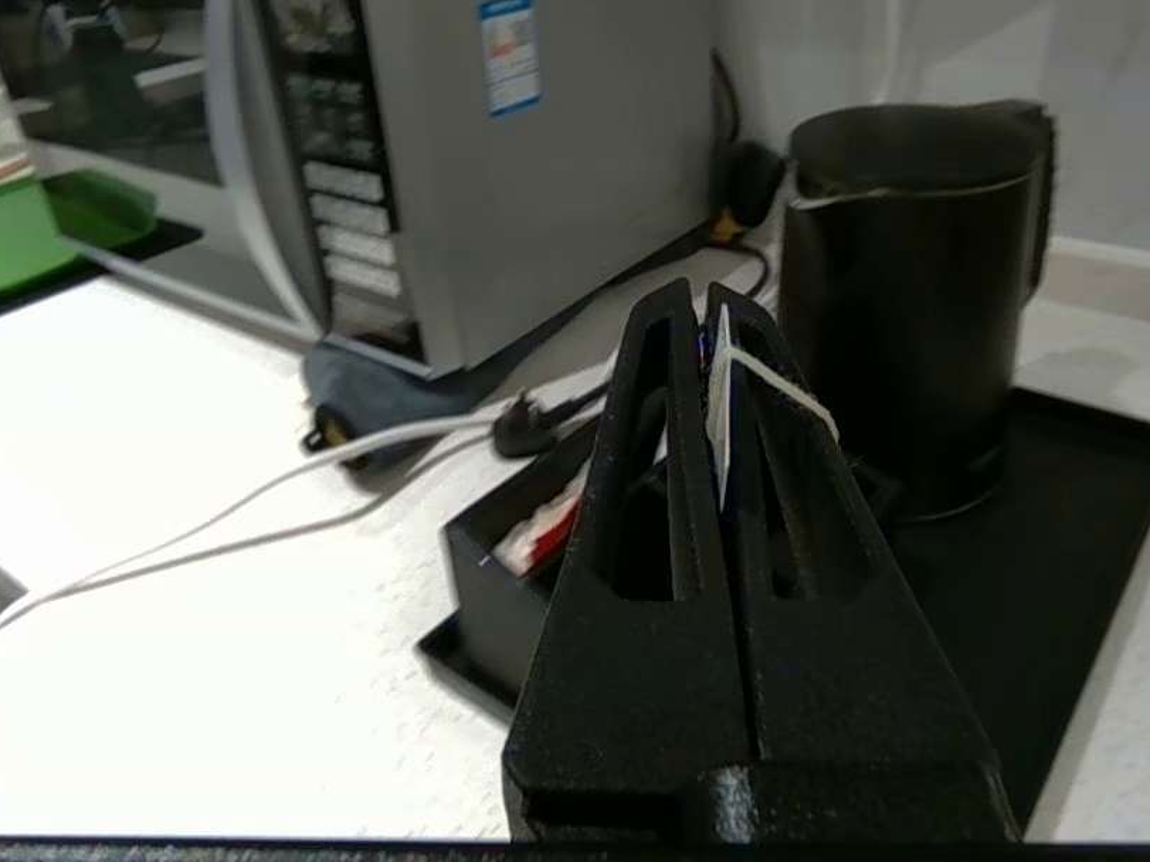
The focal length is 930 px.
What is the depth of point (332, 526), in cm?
50.0
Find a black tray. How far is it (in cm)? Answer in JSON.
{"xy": [1018, 566], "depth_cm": 43.5}
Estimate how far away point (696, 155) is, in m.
0.752
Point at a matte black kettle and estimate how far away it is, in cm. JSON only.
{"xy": [918, 221], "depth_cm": 39.6}
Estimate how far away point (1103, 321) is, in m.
0.641
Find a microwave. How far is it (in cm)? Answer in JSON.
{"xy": [387, 84], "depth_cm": 48.0}
